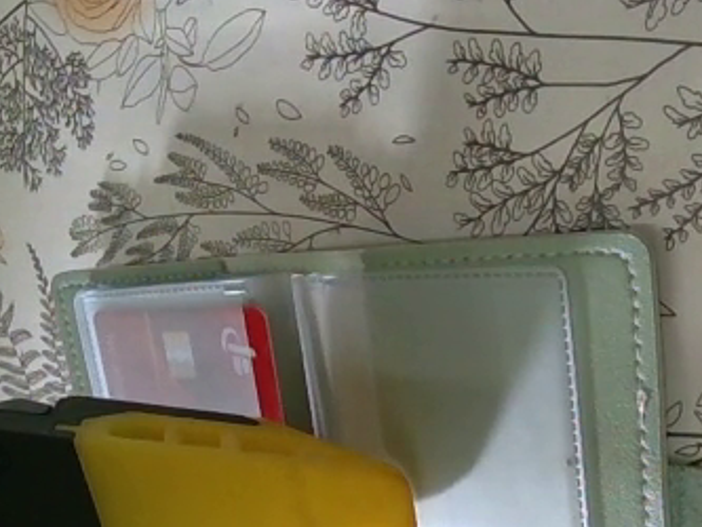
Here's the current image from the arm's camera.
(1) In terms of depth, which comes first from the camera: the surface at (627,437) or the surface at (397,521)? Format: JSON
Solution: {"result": "surface at (627,437)"}
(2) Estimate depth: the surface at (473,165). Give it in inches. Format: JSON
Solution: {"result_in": 6.0}
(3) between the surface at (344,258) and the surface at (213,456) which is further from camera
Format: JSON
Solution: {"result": "surface at (344,258)"}
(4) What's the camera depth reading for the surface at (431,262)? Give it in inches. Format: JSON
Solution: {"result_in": 6.3}
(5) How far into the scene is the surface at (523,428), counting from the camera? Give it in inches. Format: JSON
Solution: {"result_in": 5.7}
